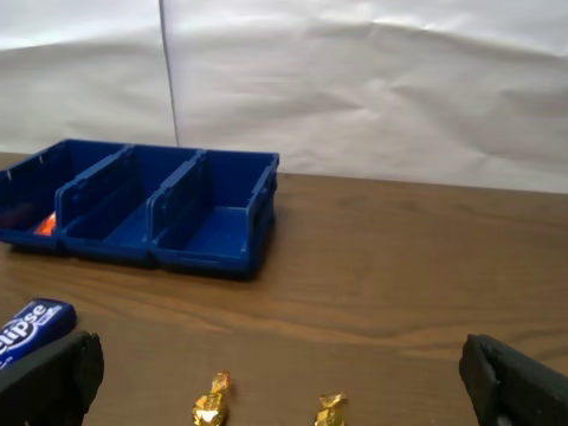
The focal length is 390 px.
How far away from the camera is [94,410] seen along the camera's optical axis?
0.268 m

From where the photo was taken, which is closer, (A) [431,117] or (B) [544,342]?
(B) [544,342]

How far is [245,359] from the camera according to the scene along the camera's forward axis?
1.005ft

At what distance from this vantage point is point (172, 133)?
59.8 cm

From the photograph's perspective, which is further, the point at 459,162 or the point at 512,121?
the point at 459,162

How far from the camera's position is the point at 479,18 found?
46.1 centimetres

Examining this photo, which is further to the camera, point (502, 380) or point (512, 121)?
point (512, 121)

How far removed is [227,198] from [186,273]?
0.430 ft

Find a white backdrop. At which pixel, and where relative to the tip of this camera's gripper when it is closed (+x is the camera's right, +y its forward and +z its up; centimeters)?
[406,83], offset (16.0, 40.8, 20.1)

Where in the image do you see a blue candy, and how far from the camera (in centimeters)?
[17,337], 28.3 centimeters

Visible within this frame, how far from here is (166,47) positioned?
21.13 inches

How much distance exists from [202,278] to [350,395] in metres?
0.186

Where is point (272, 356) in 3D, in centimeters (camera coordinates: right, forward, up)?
(-0.9, 30.9, -11.5)

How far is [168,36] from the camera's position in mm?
528

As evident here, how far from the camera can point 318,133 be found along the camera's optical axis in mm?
556

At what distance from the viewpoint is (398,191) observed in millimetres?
567

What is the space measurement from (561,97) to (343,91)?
27.4 centimetres

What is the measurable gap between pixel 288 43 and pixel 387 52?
0.128 metres

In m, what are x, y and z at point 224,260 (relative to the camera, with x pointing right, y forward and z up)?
(-0.057, 0.371, -0.046)

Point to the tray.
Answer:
[206,251]
